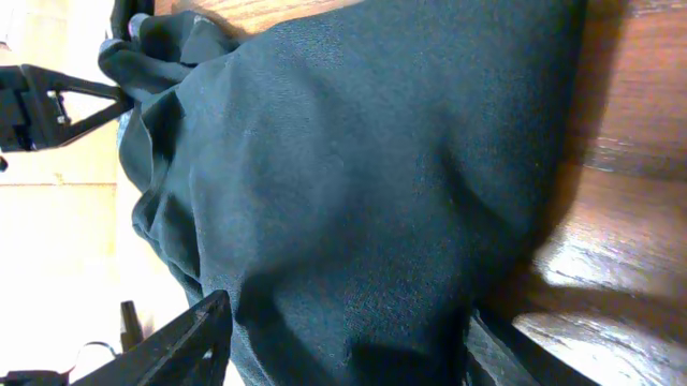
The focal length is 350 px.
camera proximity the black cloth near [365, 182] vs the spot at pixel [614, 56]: The spot at pixel [614, 56]
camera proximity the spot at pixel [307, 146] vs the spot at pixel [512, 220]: The spot at pixel [512, 220]
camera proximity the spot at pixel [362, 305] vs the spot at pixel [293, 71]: The spot at pixel [362, 305]
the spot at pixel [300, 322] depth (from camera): 10.0 centimetres
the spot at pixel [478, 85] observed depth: 8.0 centimetres
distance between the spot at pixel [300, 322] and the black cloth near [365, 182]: 4.4 centimetres
